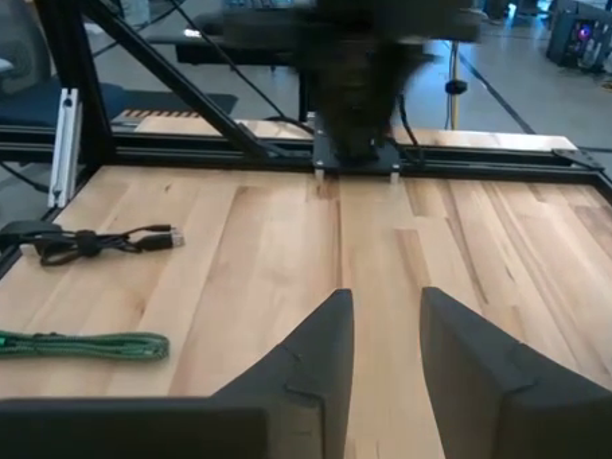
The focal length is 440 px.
which one closer to camera, the spot at (428,112) or the spot at (604,261)?
spot at (604,261)
Please estimate how far the spot at (106,349) lies from the spot at (304,46). Report lengths in m. Round it.
0.28
If I'm looking through this camera, how far away is the spot at (61,62) in m? Round it.
0.56
Distance of the spot at (84,139) from the lens in m? Round it.
0.61
Depth of the spot at (106,349) from the viewer in m? Round it.
0.37
